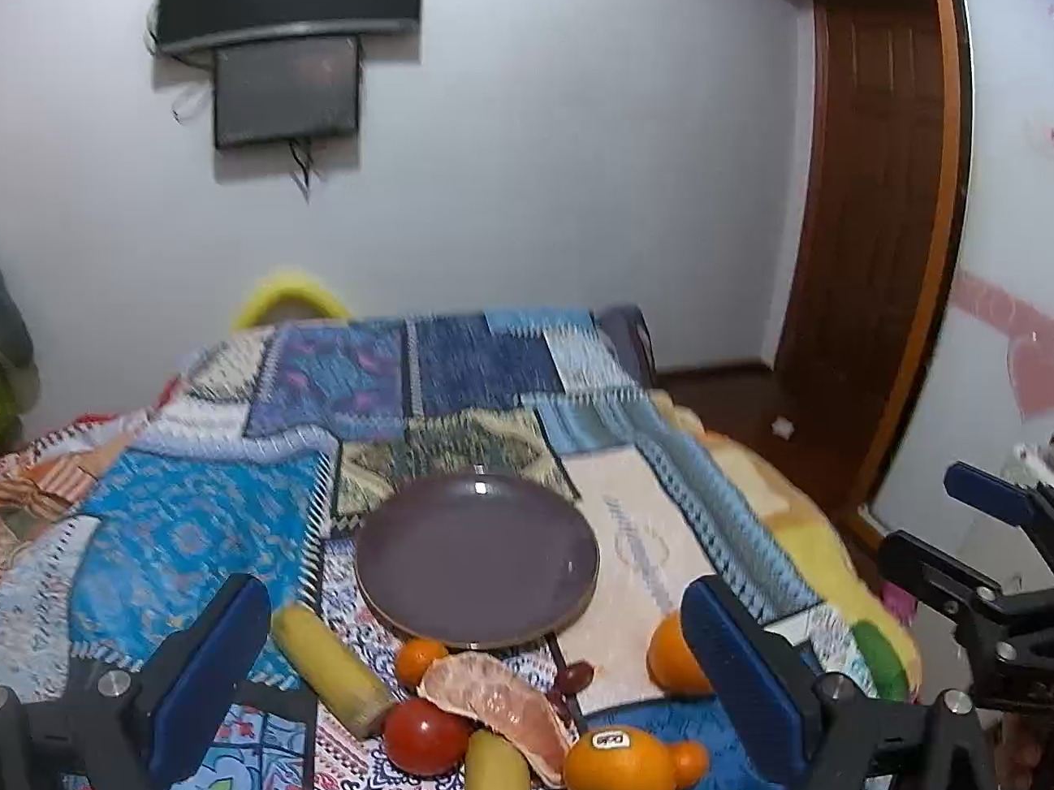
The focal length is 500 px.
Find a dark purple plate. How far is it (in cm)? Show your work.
Location: (468, 559)
Opposite edges: (355, 546), (596, 575)
Apparent span = √((596 − 355)² + (575 − 546)²) = 243 px
True span ≈ 19.2 cm
Distance from the camera = focal length × true span / apparent span = 500 × 19.2 / 243 = 39.5 cm
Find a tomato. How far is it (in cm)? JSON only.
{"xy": [423, 738], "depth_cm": 23.6}
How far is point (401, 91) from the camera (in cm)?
114.3
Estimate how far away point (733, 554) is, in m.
0.412
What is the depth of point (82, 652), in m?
0.259
